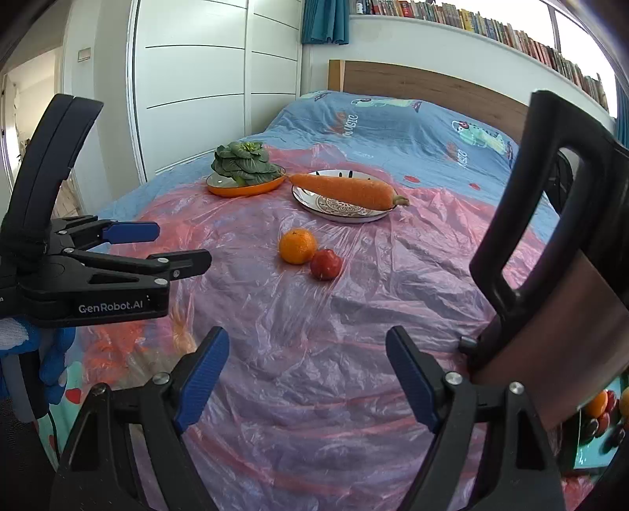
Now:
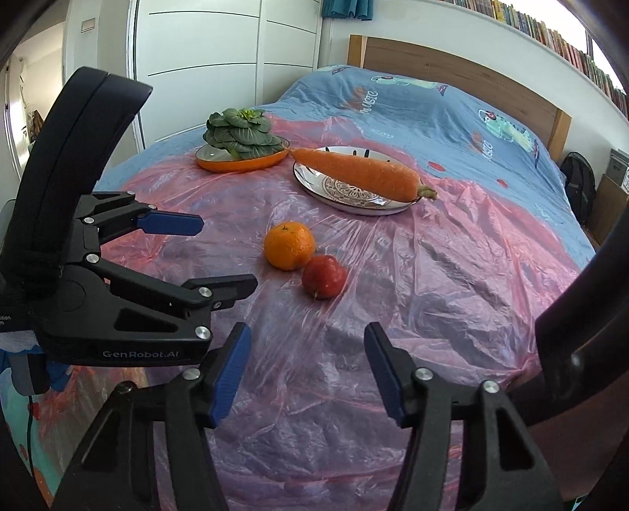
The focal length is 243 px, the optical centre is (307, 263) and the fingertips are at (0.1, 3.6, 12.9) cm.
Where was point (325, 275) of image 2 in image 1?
[327, 261]
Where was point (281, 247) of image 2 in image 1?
[293, 247]
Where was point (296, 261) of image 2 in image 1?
[304, 257]
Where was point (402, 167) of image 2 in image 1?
[379, 183]
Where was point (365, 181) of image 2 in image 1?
[350, 197]
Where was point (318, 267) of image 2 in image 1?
[321, 256]
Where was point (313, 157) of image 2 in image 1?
[307, 180]
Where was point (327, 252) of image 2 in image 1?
[326, 248]
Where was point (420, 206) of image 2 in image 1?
[396, 212]
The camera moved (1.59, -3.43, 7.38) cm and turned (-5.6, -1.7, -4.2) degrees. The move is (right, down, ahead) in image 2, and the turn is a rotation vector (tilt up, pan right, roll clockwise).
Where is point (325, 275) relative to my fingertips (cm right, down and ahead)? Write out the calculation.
Match in image 1: (327, 261)
Lens distortion: small
Without the rotation = (327, 261) rotated by (5.6, 1.7, 4.2) degrees = (335, 239)
Parallax in y = 239 − 275 = -36 px
Pixels from centre = 239 − 263 = -24 px
Depth = (focal length × move down − pixels from centre × move ahead) ÷ parallax = (243 × (-3.43) − (-24) × 7.38) ÷ (-36) = (-833.49 − (-177.12)) ÷ (-36) = -656.37 ÷ (-36) = 18.2 cm
Right of the camera = (x − centre x) × depth ÷ focal length = (325 − 307) × 18.2 ÷ 243 = 1.3 cm
Down from the camera = (y − centre y) × depth ÷ focal length = (275 − 263) × 18.2 ÷ 243 = 0.9 cm
Offset = (right, down, depth) − fingertips = (1.3, 0.9, 18.2) − (0.1, 3.6, 12.9) = (1.2, -2.7, 5.3) cm
Between the fingers? no
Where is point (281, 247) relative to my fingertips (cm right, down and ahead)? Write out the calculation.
Match in image 1: (293, 247)
Lens distortion: small
Without the rotation = (293, 247) rotated by (5.6, 1.7, 4.2) degrees = (302, 222)
Parallax in y = 222 − 247 = -25 px
Pixels from centre = 222 − 263 = -41 px
Depth = (focal length × move down − pixels from centre × move ahead) ÷ parallax = (243 × (-3.43) − (-41) × 7.38) ÷ (-25) = (-833.49 − (-302.58)) ÷ (-25) = -530.91 ÷ (-25) = 21.2 cm
Right of the camera = (x − centre x) × depth ÷ focal length = (281 − 307) × 21.2 ÷ 243 = -2.3 cm
Down from the camera = (y − centre y) × depth ÷ focal length = (247 − 263) × 21.2 ÷ 243 = -1.4 cm
Offset = (right, down, depth) − fingertips = (-2.3, -1.4, 21.2) − (0.1, 3.6, 12.9) = (-2.4, -5.0, 8.3) cm
Between the fingers? no
